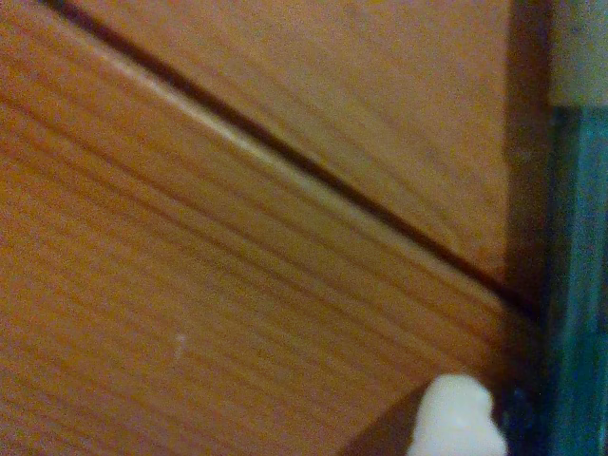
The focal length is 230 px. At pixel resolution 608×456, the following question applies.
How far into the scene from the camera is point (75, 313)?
0.045 metres

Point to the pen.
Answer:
[575, 285]

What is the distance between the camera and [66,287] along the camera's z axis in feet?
0.145
